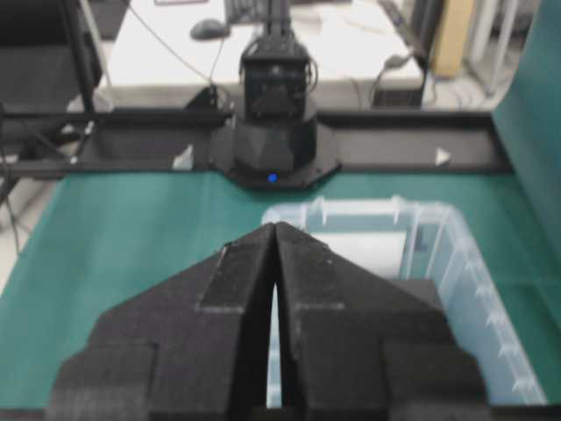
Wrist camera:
* **the point at (429, 156) farther than the point at (436, 210) by (cm):** 33.2
* **the point at (71, 187) farther than the point at (429, 227) by (cm):** 26.1
* **the point at (488, 39) farther than the point at (180, 156) by (cm):** 195.3
* **the point at (488, 39)–the point at (238, 153) distance (cm):** 239.9
* **line length the point at (71, 187) to the point at (436, 210) (cm):** 52.4
